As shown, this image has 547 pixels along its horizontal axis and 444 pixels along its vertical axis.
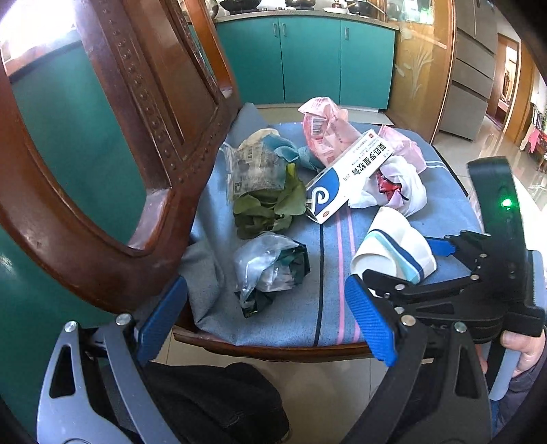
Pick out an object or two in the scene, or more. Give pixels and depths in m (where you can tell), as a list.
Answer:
- tiled floor (479, 150)
- blue cushioned chair seat (301, 307): 0.179 m

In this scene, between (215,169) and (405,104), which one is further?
(405,104)

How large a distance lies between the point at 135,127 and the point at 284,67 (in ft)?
4.910

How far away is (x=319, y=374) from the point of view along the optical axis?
1.680 feet

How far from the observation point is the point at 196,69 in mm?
214

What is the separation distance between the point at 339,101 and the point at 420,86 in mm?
682

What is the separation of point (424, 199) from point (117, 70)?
12.87 inches

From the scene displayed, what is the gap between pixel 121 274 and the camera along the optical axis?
10.5 centimetres

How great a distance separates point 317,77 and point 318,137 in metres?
1.381

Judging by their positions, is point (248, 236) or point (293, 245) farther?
point (248, 236)

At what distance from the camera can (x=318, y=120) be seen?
261 mm

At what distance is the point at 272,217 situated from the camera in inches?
8.89

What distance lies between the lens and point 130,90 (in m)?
0.114

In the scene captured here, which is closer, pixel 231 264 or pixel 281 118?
pixel 231 264

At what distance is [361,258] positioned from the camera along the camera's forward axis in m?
0.170

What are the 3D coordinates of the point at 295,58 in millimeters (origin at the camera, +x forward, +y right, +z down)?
(1145, 218, -1127)

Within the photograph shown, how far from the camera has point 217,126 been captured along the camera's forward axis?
26.1 centimetres

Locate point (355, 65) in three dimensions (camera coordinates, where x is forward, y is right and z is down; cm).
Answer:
(111.5, 66.1, -111.8)
